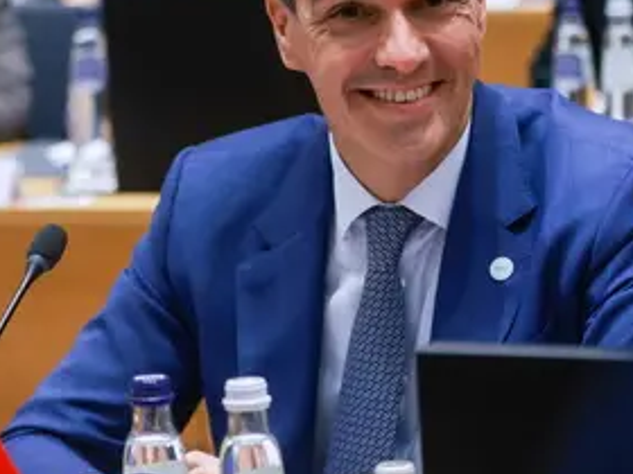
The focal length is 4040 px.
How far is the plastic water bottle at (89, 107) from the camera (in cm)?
779.4
